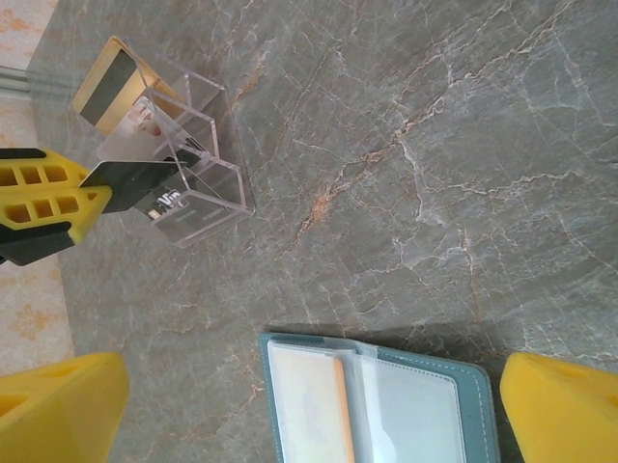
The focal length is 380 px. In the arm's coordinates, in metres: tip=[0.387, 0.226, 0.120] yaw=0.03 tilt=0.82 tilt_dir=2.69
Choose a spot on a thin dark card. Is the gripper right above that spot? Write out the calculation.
Thin dark card: at (136, 177)
Going straight down, the gripper lands at: (470, 289)
Offset right in the picture ≈ -0.186 m
Offset up in the picture ≈ 0.052 m
Picture right, in the arm's axes = (cos(yaw), sin(yaw)) = (cos(0.03), sin(0.03)) = (1.000, 0.030)
Picture up, in the arm's axes = (-sin(yaw), cos(yaw)) = (-0.030, 1.000)
Move = offset right × picture right + offset up × picture up = -0.186 × (1.000, 0.030) + 0.052 × (-0.030, 1.000) = (-0.188, 0.046) m
Target = tip + move = (0.387, 0.226) + (-0.188, 0.046) = (0.199, 0.272) m
Distance to move = √((-0.188)² + 0.046²) = 0.194 m
Lined up (within 0.02 m)? 0.194 ≥ 0.02, so no
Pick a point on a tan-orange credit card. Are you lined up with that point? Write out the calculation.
Tan-orange credit card: at (311, 410)
Going straight down, the gripper lands at: (470, 289)
Offset right in the picture ≈ -0.087 m
Offset up in the picture ≈ -0.088 m
Picture right, in the arm's axes = (cos(yaw), sin(yaw)) = (cos(0.03), sin(0.03)) = (1.000, 0.030)
Picture up, in the arm's axes = (-sin(yaw), cos(yaw)) = (-0.030, 1.000)
Move = offset right × picture right + offset up × picture up = -0.087 × (1.000, 0.030) + (-0.088) × (-0.030, 1.000) = (-0.084, -0.091) m
Target = tip + move = (0.387, 0.226) + (-0.084, -0.091) = (0.303, 0.135) m
Distance to move = √((-0.084)² + (-0.091)²) = 0.124 m
Lined up (within 0.02 m)? 0.124 ≥ 0.02, so no
